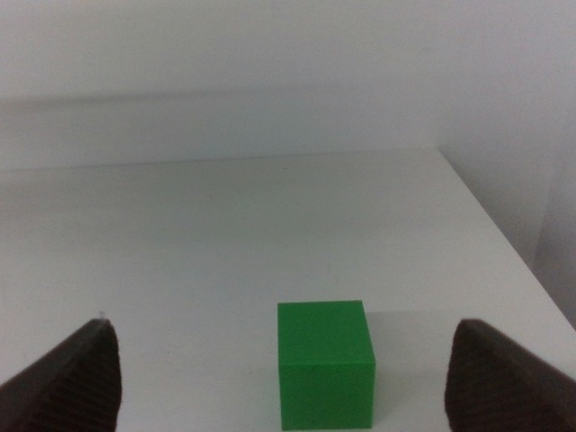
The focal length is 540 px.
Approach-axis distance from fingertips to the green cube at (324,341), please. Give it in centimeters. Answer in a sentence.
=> In the gripper's forward direction, the gap from the tips to the green cube at (324,341) measures 15.6 cm.
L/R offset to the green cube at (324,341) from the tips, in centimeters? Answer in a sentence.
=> Lining my fingers up with the green cube at (324,341) takes a sideways move of 3.1 cm to the right.
